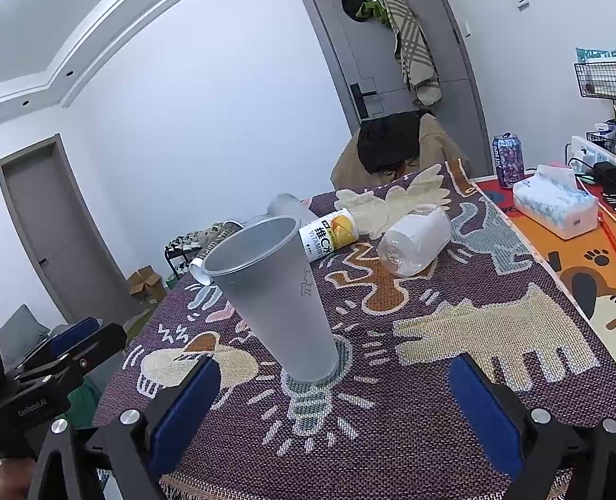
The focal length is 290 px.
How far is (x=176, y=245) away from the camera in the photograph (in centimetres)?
216.5

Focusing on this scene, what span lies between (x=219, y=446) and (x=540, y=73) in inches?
57.29

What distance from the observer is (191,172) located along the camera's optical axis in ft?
6.746

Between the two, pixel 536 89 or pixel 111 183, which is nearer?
pixel 536 89

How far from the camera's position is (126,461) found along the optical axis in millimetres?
47

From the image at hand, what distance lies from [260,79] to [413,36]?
1.004 meters

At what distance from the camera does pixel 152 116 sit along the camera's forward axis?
73.79 inches

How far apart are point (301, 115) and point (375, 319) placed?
5.726 feet

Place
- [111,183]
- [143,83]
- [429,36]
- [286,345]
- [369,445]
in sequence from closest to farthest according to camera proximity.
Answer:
[369,445] < [286,345] < [429,36] < [143,83] < [111,183]

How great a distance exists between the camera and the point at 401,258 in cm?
35.4

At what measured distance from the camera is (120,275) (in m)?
2.579

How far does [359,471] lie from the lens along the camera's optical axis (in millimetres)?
169

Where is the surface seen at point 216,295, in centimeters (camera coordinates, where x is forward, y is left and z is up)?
(52.7, 17.4, -8.4)

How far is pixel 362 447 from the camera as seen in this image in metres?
0.186

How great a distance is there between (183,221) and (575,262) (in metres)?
2.455

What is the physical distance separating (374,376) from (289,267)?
13.4 cm

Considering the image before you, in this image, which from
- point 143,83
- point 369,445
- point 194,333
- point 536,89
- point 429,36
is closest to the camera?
point 369,445

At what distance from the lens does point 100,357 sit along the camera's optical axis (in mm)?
140

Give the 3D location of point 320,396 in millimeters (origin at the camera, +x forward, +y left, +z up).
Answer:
(250, -10, -138)

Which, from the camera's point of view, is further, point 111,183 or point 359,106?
point 111,183

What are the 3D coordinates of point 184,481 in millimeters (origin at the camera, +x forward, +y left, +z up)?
(193, 126, -217)

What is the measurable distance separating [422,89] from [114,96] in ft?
7.794

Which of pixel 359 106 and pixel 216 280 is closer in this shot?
pixel 216 280
